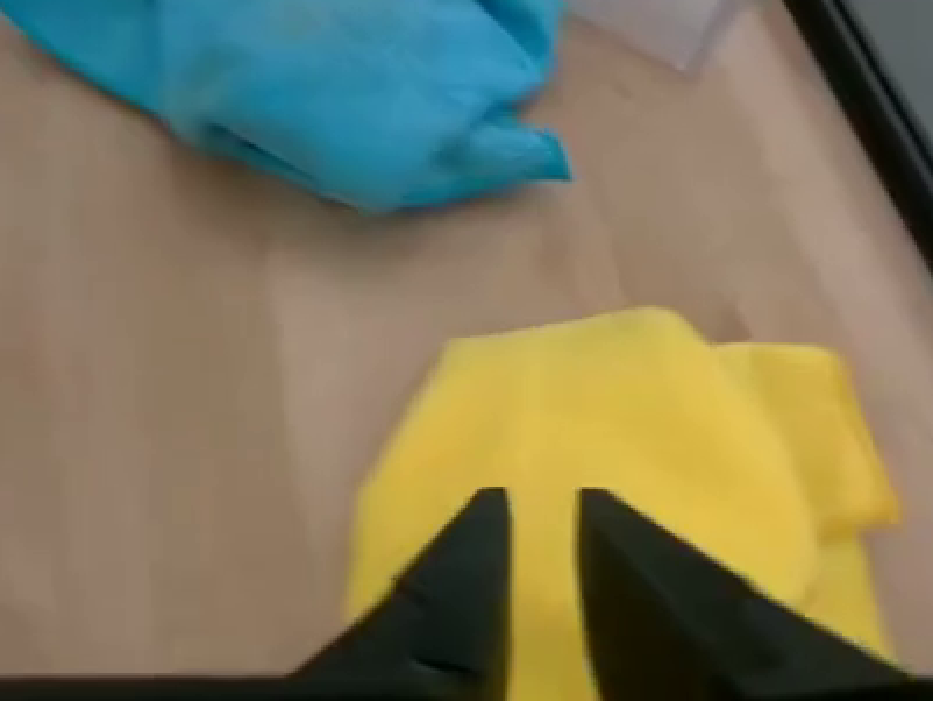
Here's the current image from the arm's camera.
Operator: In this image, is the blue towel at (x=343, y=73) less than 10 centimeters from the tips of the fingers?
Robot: No
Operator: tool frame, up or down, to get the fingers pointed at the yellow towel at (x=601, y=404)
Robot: Down
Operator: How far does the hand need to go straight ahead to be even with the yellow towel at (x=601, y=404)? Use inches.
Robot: 4.8 inches
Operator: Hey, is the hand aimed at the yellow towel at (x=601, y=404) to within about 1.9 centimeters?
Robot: No
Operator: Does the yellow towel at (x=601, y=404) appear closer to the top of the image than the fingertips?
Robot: Yes
